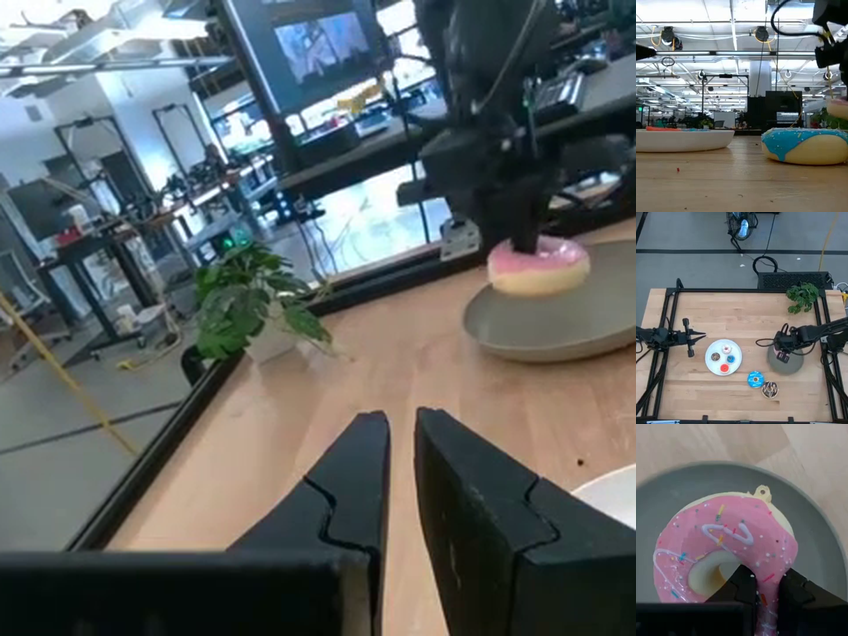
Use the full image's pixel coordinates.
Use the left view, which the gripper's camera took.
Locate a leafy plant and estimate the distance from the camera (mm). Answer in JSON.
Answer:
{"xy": [244, 296], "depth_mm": 652}

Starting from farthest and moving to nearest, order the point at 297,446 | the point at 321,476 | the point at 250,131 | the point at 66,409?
the point at 250,131 > the point at 66,409 > the point at 297,446 > the point at 321,476

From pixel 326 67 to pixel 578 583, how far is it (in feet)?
4.195

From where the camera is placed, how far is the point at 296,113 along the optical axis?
112.8cm

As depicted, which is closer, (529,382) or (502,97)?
(502,97)

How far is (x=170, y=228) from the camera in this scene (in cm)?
398.4

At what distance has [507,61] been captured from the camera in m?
0.364

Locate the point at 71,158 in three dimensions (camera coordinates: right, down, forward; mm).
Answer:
(-1851, -1202, 4379)

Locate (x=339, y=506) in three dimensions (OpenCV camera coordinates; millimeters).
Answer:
(3, 22, 67)

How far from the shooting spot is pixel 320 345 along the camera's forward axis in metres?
0.654

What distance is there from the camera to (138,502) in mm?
527

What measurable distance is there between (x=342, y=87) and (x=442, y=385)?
0.922m

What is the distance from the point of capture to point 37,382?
4.307 metres

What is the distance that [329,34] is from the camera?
122.0 centimetres

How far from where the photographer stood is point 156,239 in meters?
3.959

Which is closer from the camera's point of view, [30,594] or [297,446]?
[30,594]

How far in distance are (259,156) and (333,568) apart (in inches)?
183.01

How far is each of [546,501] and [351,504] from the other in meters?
0.023
